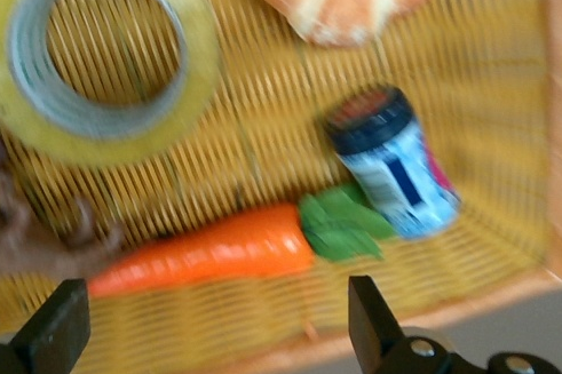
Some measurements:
Dragging the tape at [77, 129] to the left in the image: toward the centre or away from the centre?
Answer: away from the centre
In a left-to-right scan of the image, is the basket at [481, 58] met after or before the midpoint?
Answer: after
From the camera's view, if a tape measure were pulled out from the gripper to reach the tape at [77, 129], which way would it extend, left or right?
Answer: left
